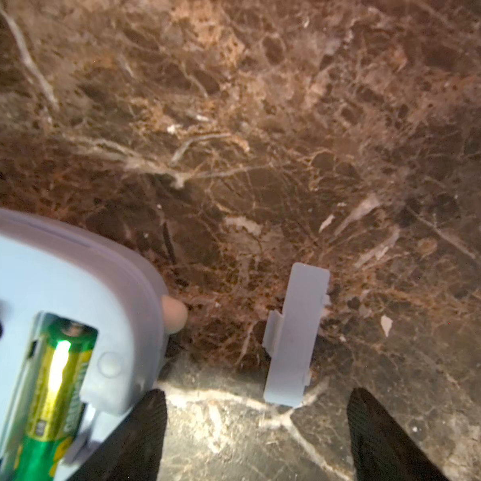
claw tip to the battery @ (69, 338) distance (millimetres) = 63
